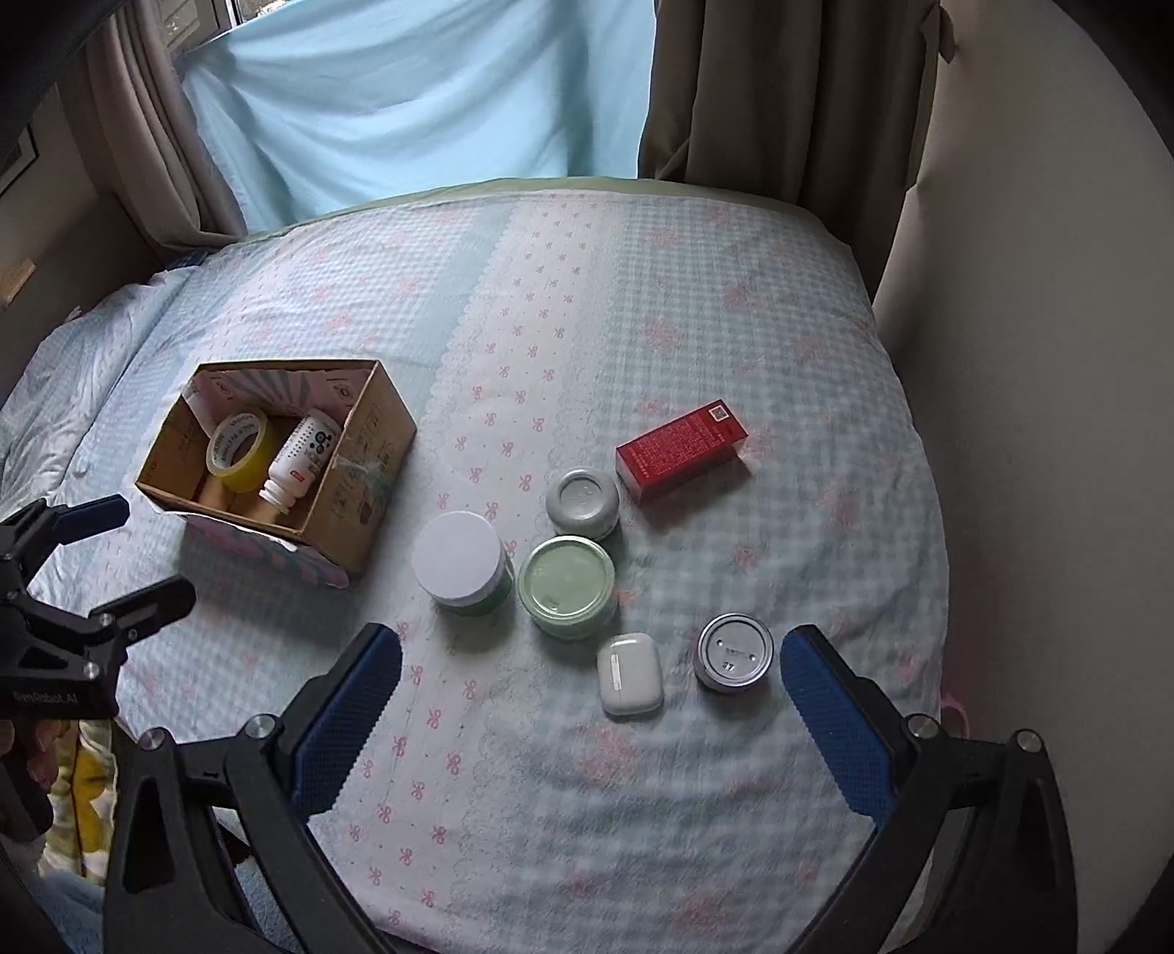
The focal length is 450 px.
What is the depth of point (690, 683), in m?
0.30
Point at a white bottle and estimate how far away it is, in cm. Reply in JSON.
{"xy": [299, 461], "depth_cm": 37.0}
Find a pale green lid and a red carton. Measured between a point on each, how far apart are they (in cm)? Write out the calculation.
Pale green lid: pixel (569, 574), depth ≈ 31.1 cm
Red carton: pixel (670, 455), depth ≈ 34.4 cm
Offset in the image plane ≈ 11.6 cm
Depth offset = 34.4 − 31.1 = 3.3 cm
Distance = √(offset in the image plane² + depth offset²) = √(11.6² + 3.3²) = 12.1 cm
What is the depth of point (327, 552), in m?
0.30
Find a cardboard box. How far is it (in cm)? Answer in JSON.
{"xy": [323, 538], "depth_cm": 29.6}
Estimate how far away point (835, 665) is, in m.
0.09
